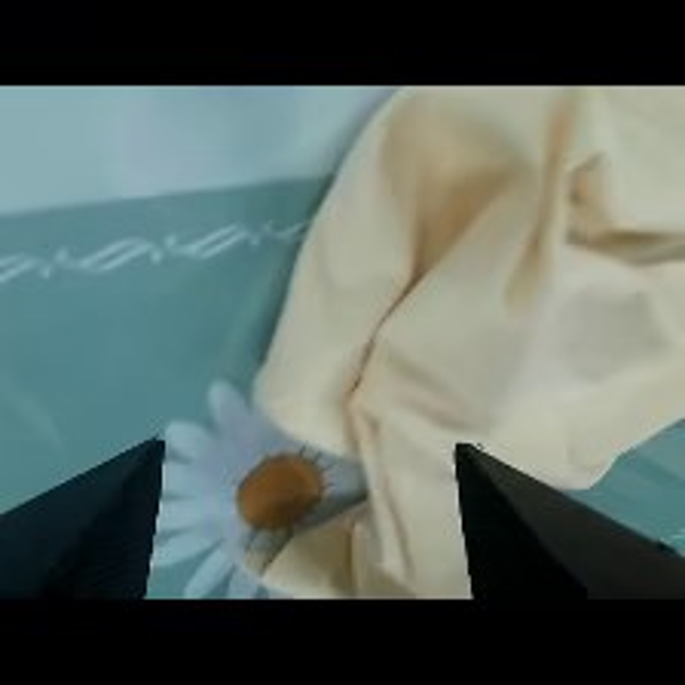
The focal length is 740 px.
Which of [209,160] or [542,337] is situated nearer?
[209,160]

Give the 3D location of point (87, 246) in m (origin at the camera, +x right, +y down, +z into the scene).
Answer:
(-0.074, -0.034, 0.234)

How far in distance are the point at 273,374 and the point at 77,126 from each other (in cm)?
11.1

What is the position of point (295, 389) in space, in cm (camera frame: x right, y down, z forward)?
(-0.9, 1.4, 28.7)

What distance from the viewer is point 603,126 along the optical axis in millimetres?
308

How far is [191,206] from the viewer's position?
0.801ft

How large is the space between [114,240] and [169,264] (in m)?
0.020

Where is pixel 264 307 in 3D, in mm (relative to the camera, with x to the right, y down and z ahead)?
(-20, -17, 269)

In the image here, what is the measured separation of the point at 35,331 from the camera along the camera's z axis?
0.775 feet

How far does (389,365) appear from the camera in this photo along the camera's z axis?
0.995ft

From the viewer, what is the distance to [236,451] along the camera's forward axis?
0.939 ft

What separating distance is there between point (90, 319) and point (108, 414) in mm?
36

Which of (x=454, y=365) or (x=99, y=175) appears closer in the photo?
(x=99, y=175)

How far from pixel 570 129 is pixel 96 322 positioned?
203 millimetres

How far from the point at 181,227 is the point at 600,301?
0.667 feet

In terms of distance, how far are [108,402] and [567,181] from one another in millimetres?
206

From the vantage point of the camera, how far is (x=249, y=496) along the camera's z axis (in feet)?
0.974

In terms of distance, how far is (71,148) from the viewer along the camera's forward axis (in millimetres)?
222

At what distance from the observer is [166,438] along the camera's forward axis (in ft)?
0.886

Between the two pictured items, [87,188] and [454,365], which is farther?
[454,365]

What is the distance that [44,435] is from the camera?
0.819 feet
